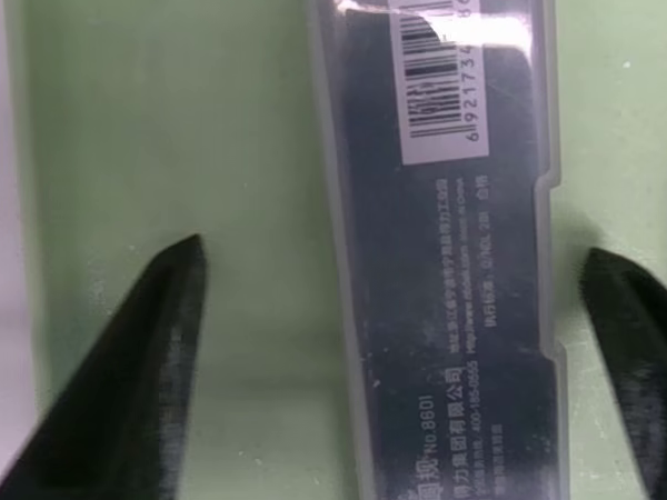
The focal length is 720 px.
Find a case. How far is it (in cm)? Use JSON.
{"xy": [448, 256], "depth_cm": 11.3}
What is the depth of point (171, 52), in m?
0.119
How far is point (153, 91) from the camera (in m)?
0.121
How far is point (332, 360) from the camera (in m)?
0.133
